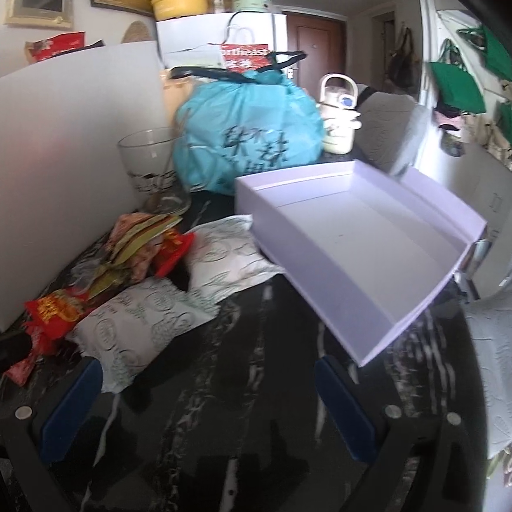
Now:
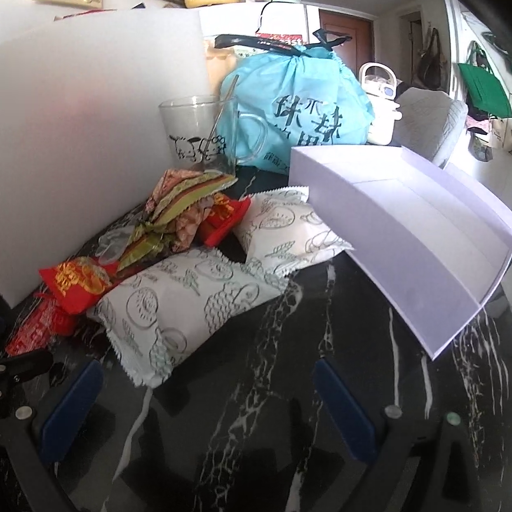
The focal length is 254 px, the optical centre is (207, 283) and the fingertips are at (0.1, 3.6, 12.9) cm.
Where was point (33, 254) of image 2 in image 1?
[17, 285]
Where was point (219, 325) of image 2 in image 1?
[164, 345]
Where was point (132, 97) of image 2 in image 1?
[94, 137]
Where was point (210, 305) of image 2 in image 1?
[154, 331]
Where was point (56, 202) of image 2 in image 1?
[33, 239]
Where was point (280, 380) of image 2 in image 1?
[218, 385]
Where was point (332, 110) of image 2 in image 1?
[277, 137]
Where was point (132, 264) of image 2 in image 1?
[99, 293]
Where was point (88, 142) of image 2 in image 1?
[56, 183]
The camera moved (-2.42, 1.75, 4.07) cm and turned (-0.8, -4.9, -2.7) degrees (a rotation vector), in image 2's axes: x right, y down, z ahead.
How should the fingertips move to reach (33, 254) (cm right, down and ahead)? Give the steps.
Match in image 1: (17, 285)
Lens distortion: too large to triangulate
Estimated depth ≈ 20.5 cm
Right of the camera ≈ -17.0 cm
Down from the camera ≈ -2.8 cm
From the fingertips = (right, down, depth) - fingertips = (-17.0, -2.8, 20.5) - (0.1, 3.6, 12.9) = (-17.1, -6.4, 7.6) cm
If I closed now, would that point be between the fingertips? no
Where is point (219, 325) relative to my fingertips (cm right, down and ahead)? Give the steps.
Match in image 1: (164, 345)
Lens distortion: small
Corrected for the turn = (164, 345) rotated by (0.8, 4.9, 2.7) degrees = (183, 339)
Disparity in x = 183 - 219 = -36 px
Pixels from centre = 183 - 207 = -24 px
Depth = (focal length · move right - pixels from centre · move ahead) / disparity = (254 · (-2.42) - (-24) · 4.07) / (-36) = (-614.68 - (-97.68)) / (-36) = -517 / (-36) = 14.4 cm
Right of the camera = (x - centre x) · depth / focal length = (219 - 207) · 14.4 / 254 = 0.7 cm
Down from the camera = (y - centre y) · depth / focal length = (325 - 283) · 14.4 / 254 = 2.4 cm
From the fingertips = (right, down, depth) - fingertips = (0.7, 2.4, 14.4) - (0.1, 3.6, 12.9) = (0.6, -1.2, 1.5) cm
If I closed now, would that point be between the fingertips? no
